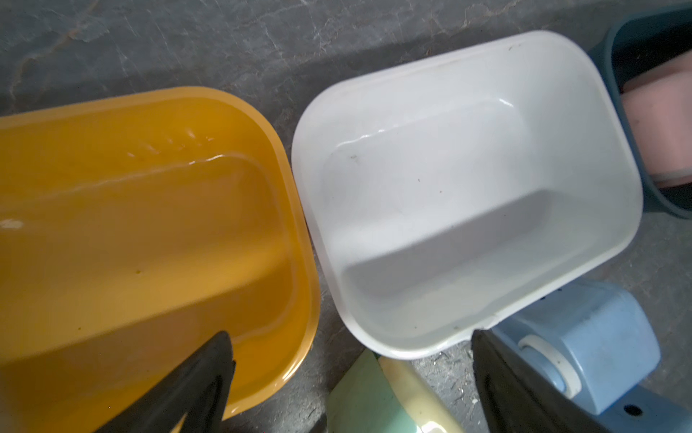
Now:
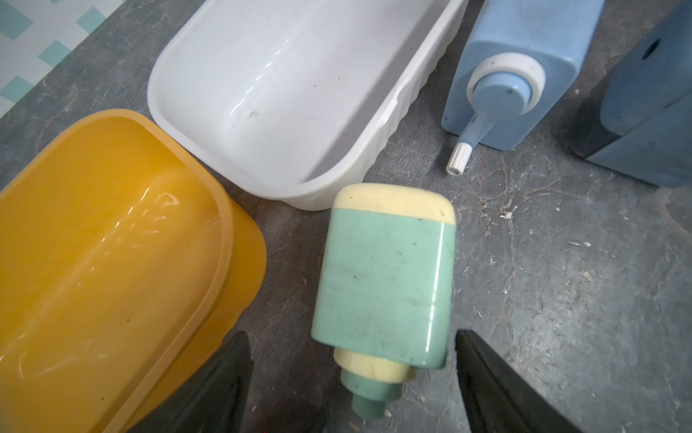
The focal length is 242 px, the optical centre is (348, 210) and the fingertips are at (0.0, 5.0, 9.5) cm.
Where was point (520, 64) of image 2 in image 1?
[572, 381]
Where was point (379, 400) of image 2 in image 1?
out of view
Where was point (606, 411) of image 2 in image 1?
out of view
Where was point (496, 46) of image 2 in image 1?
[569, 356]
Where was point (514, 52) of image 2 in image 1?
[575, 371]
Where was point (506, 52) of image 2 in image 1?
[571, 366]
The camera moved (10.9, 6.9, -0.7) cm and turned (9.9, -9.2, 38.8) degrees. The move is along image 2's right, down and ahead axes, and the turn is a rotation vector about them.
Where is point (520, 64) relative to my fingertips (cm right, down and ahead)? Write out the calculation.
Match in image 1: (572, 381)
Lens distortion: small
Without the rotation = (572, 381) rotated by (-9.9, 9.2, -38.8) degrees = (787, 230)
Parallax in x = 787 - 520 = 267 px
Pixels from centre = 787 - 348 = 439 px
Depth = (focal length · move right - pixels from centre · move ahead) / parallax = (242 · 10.9 - 439 · (-0.7)) / 267 = (2637.8 - (-307.3)) / 267 = 2945.1 / 267 = 11.0 cm
Right of the camera ≈ 7.8 cm
Down from the camera ≈ -6.2 cm
Offset = (right, down, depth) - fingertips = (7.8, -6.2, 11.0) - (0.0, 5.0, 9.5) = (7.8, -11.2, 1.5) cm
Would closing now pinch that exact spot? no
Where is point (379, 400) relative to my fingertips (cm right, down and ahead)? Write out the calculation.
Match in image 1: out of view, so can't triangulate
Estimated depth ≈ 9.1 cm
Right of the camera ≈ 1.1 cm
Down from the camera ≈ 6.7 cm
Offset = (right, down, depth) - fingertips = (1.1, 6.7, 9.1) - (0.0, 5.0, 9.5) = (1.1, 1.7, -0.4) cm
Would closing now pinch that exact spot? maybe
